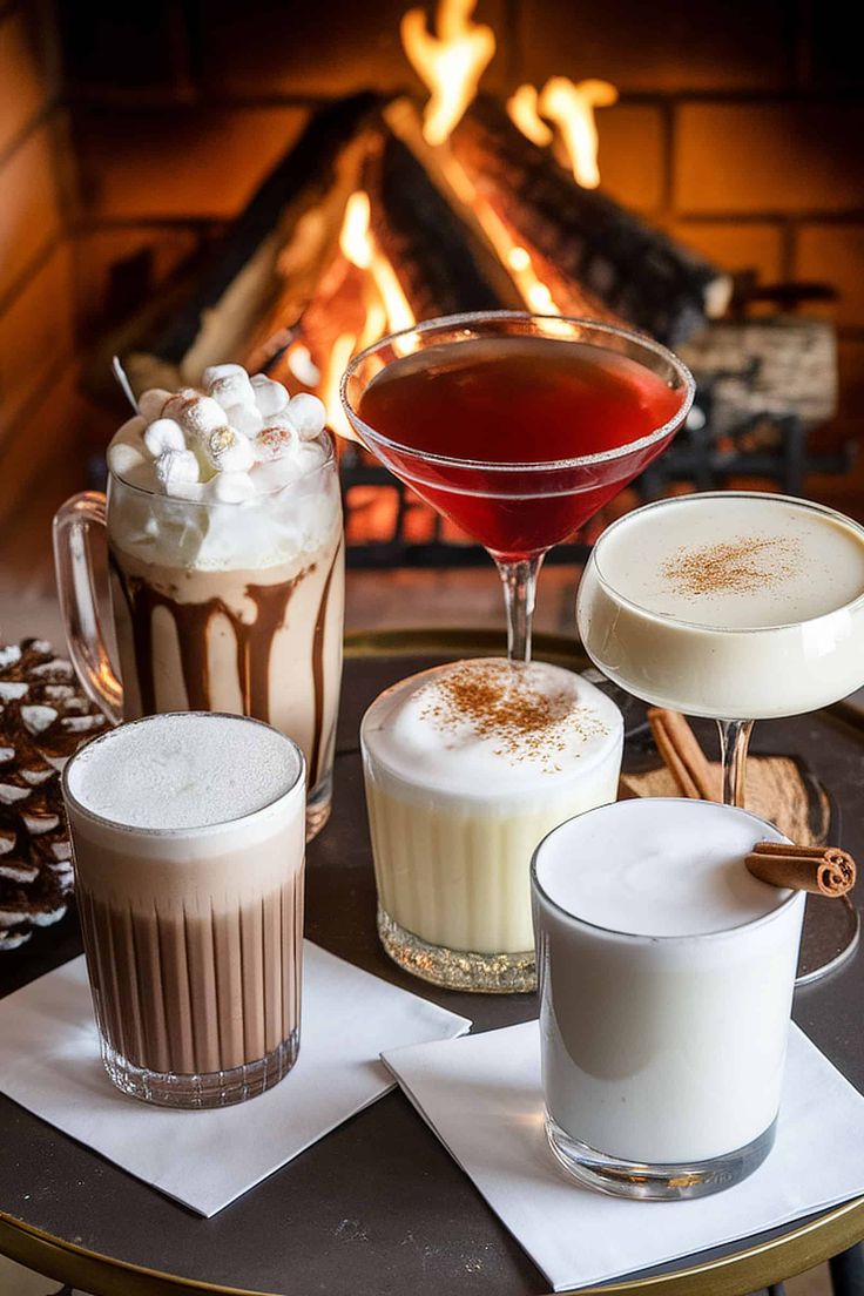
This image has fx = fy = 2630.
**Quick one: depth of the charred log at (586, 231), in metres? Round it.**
The camera is 1.54 metres from the charred log at (586, 231).

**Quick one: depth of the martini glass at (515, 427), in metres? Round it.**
The camera is 0.90 metres from the martini glass at (515, 427).

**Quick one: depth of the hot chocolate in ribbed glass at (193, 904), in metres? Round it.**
The camera is 0.77 metres from the hot chocolate in ribbed glass at (193, 904).

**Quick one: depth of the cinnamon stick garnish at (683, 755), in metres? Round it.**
The camera is 0.93 metres from the cinnamon stick garnish at (683, 755).

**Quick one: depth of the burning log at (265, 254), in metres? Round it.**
The camera is 1.54 metres from the burning log at (265, 254).

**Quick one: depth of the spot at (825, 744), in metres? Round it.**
The camera is 0.98 metres from the spot at (825, 744).

